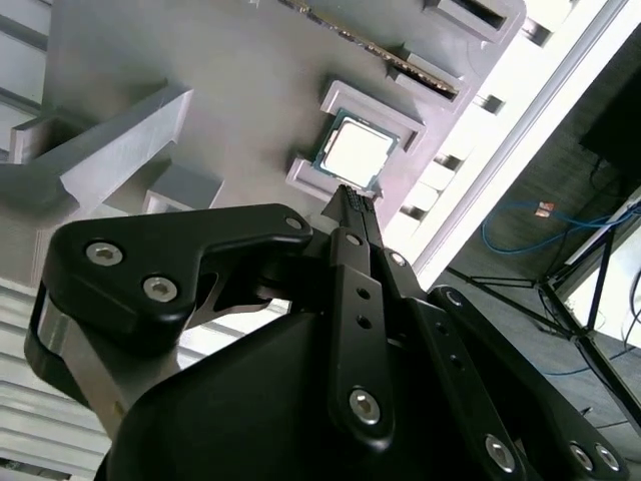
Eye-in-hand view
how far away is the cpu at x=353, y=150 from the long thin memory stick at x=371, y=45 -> roughly 6 cm
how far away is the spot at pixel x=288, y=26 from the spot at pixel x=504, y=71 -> roughly 12 cm
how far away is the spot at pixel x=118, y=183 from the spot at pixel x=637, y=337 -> roughly 166 cm
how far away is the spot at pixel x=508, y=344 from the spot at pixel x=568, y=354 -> roughly 179 cm
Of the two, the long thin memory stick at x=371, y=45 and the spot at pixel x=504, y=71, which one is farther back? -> the spot at pixel x=504, y=71
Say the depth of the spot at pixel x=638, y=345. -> roughly 133 cm
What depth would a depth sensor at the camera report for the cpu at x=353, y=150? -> roughly 22 cm
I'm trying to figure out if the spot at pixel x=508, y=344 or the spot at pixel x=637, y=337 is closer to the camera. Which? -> the spot at pixel x=508, y=344
